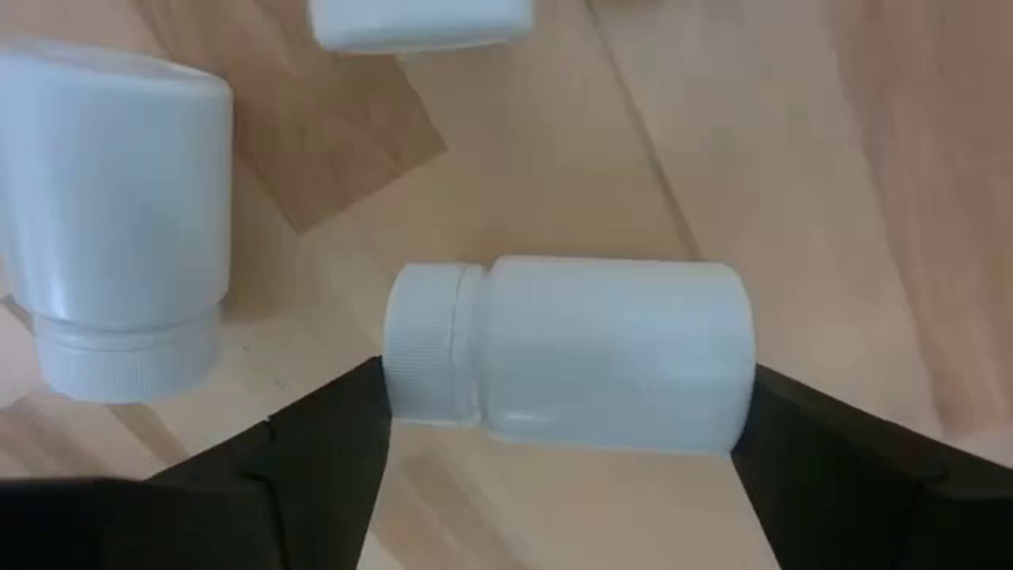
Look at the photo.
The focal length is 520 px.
Query: What gripper opening do I need for the bottle at <550, 349>, in centimeters?
Result: approximately 4 cm
Query: What gripper opening do I need for the cap at <431, 330>, in centimeters?
Result: approximately 2 cm
Query: Which is physically bigger? the bottle at <550, 349> or the cap at <431, 330>
Result: the bottle
